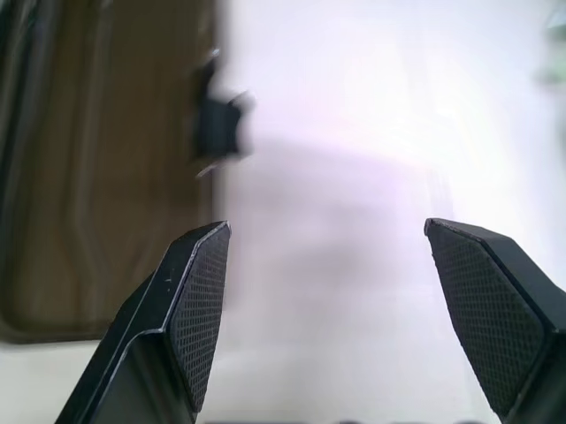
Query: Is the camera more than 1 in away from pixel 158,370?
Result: yes
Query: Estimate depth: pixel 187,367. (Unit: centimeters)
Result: 6.5 cm.
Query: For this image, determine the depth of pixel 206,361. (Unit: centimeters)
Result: Close to 7.6 cm.
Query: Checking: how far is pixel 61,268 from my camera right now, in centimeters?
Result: Maybe 13.7 cm.
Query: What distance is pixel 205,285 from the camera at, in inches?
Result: Depth: 3.1 in.
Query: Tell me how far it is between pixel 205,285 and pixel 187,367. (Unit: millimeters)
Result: approx 18 mm
